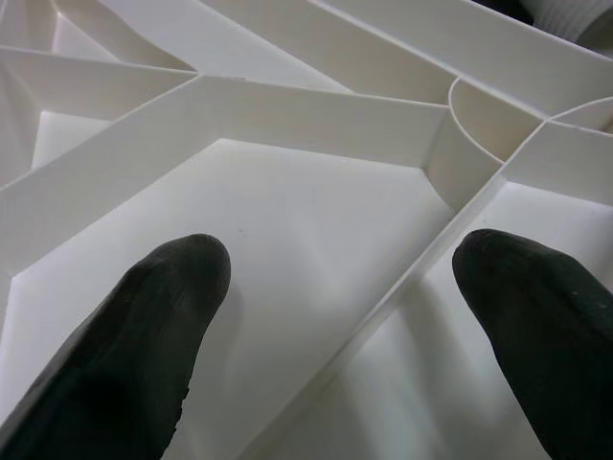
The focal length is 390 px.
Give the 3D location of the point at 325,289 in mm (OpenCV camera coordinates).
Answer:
(5, 21, 136)

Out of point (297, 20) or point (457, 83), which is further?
point (297, 20)

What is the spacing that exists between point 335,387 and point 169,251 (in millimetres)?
67

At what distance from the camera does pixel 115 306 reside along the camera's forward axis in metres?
0.064

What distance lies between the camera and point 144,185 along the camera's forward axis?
0.535ft

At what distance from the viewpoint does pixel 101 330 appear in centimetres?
6.0

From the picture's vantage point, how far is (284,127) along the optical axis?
17.2 centimetres

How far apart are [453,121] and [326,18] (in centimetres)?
9.9

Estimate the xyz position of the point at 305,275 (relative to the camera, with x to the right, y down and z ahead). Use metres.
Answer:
(-0.002, 0.017, 0.139)

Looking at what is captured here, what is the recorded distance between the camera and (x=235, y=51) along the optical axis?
0.715 ft

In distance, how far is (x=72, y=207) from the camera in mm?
146

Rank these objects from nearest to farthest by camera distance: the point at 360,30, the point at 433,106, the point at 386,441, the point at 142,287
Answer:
the point at 142,287 < the point at 386,441 < the point at 433,106 < the point at 360,30

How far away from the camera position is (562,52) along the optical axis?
181 mm

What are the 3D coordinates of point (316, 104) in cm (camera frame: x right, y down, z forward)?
(0.3, -5.1, 16.1)

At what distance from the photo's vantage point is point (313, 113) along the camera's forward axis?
0.539 feet

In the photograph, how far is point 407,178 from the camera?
0.171m

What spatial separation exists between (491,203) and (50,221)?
17.1 centimetres

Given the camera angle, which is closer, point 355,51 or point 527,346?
point 527,346

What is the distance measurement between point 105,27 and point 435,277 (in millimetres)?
221

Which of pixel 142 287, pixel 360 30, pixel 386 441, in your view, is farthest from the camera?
pixel 360 30

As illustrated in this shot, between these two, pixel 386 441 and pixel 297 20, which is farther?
pixel 297 20

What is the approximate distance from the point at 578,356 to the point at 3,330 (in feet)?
0.514

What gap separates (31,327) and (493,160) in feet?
0.562
